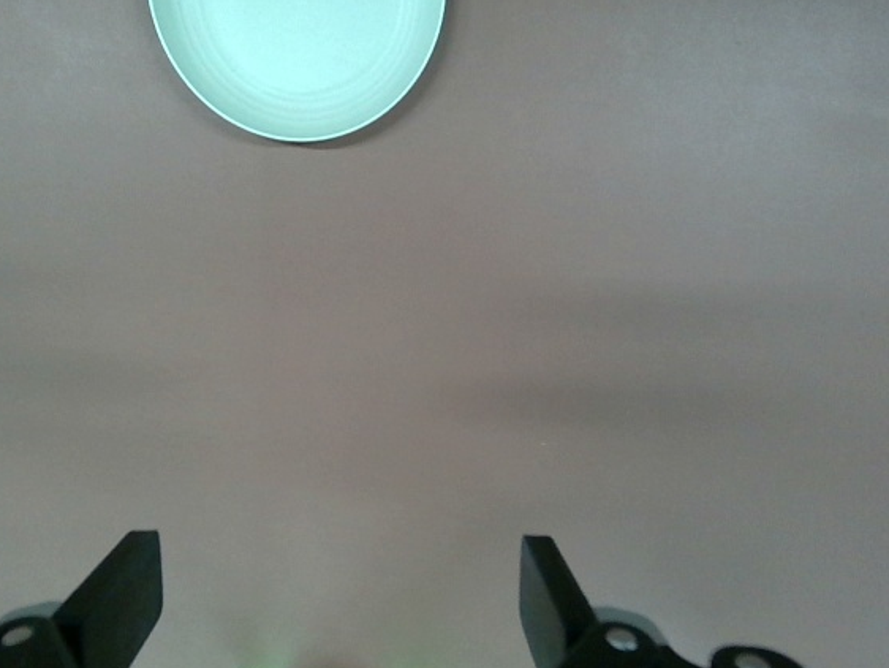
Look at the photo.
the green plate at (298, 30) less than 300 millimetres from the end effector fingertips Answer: No
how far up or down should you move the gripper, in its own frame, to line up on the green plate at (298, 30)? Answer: Up 255 millimetres
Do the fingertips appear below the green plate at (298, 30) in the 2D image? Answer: Yes
